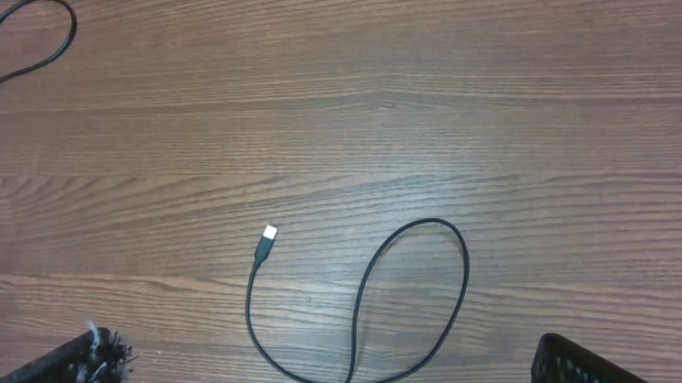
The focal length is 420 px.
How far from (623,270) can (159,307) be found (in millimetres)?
507

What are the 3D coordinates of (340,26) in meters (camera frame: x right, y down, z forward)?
(-0.001, -0.203, 0.514)

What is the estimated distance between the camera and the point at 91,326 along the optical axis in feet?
1.55

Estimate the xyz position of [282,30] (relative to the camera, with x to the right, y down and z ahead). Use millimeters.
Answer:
(-73, -202, 520)

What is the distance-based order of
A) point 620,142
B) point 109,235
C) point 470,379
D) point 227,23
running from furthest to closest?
point 227,23 > point 109,235 > point 620,142 > point 470,379

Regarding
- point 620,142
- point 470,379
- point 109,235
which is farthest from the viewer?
point 109,235

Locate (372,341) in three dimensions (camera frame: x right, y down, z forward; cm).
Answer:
(3.3, 16.1, 44.0)

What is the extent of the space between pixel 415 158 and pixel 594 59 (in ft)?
0.76

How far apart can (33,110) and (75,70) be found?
76mm

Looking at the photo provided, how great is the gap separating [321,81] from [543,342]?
1.474ft

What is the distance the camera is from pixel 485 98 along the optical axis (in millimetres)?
478

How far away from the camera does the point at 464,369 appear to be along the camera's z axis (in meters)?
0.43

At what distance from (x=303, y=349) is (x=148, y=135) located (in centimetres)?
31.9

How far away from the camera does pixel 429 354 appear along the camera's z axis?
429 millimetres

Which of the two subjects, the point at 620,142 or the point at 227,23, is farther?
the point at 227,23

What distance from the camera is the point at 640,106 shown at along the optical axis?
460 millimetres

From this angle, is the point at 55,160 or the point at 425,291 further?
the point at 55,160

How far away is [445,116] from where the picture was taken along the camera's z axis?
0.48 metres

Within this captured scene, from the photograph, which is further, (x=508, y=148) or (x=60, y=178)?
(x=60, y=178)

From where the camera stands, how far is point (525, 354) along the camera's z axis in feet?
1.39

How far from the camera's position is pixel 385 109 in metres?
0.49

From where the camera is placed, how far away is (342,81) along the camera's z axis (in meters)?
0.50

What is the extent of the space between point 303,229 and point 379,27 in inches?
10.27
